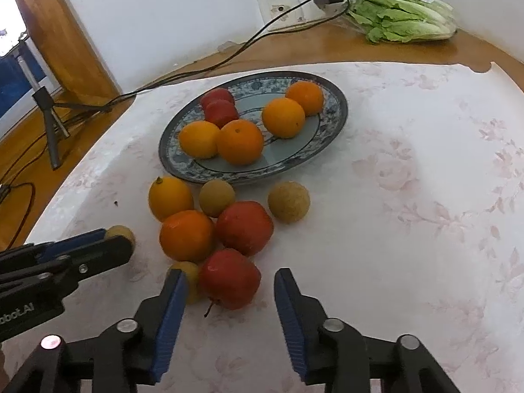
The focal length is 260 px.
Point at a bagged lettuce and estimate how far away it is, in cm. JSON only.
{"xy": [389, 17], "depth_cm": 28.1}
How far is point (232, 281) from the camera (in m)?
0.124
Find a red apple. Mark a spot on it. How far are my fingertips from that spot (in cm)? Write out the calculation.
Where the fingertips would meet: at (234, 280), depth ~ 12.9 cm
Red apple: at (227, 276), depth ~ 12.5 cm
Forward = object depth - fingertip depth = 12.5 - 12.9 = -0.4 cm
Right of the fingertips ~ -0.3 cm
Down from the fingertips ~ -0.3 cm
Distance = sqrt(forward**2 + right**2 + down**2) = sqrt((-0.4)**2 + (-0.3)**2 + (-0.3)**2) = 0.6 cm
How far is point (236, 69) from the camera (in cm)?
36.9
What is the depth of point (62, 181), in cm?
33.5
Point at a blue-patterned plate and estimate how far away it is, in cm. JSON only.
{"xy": [251, 91], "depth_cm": 27.5}
